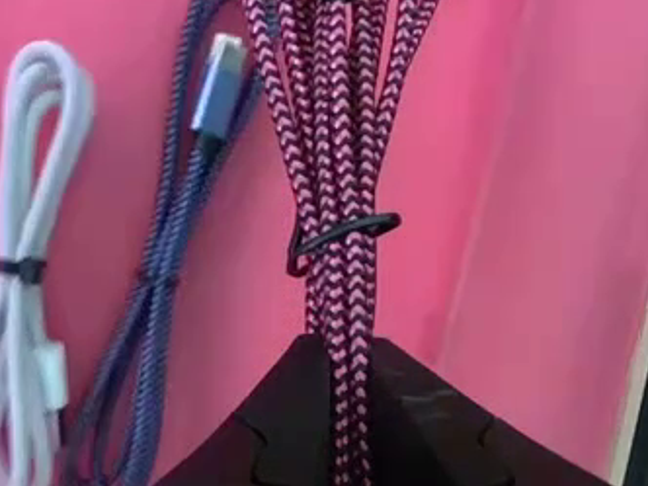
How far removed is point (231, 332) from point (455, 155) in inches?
3.60

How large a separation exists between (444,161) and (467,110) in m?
0.018

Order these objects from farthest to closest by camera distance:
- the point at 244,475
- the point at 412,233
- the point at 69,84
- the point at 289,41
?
1. the point at 412,233
2. the point at 69,84
3. the point at 289,41
4. the point at 244,475

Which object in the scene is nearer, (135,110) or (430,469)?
(430,469)

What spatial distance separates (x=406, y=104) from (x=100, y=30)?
0.093 metres

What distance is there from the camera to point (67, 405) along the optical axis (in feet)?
0.564

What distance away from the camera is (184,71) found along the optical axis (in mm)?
174

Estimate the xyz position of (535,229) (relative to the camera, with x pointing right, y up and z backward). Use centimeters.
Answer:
(6.9, 0.4, -21.2)

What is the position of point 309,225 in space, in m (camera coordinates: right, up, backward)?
(-0.003, 0.003, -0.101)

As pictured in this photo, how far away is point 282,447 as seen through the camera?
66 mm

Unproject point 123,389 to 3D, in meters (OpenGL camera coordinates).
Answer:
(-0.057, -0.041, -0.175)

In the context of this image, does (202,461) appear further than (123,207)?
No

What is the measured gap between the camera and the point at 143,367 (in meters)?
0.168

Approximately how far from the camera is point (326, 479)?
0.068 meters

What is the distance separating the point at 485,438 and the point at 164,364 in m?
0.119

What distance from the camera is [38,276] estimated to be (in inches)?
6.15

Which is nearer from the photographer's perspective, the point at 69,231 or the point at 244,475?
the point at 244,475

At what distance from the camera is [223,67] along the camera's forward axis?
168 millimetres

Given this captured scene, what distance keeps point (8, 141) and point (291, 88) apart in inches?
3.27

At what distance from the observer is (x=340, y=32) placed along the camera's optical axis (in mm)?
105

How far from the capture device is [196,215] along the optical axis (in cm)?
17.2

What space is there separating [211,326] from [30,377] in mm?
53

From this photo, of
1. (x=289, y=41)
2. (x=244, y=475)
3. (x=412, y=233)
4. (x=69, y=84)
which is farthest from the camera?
(x=412, y=233)
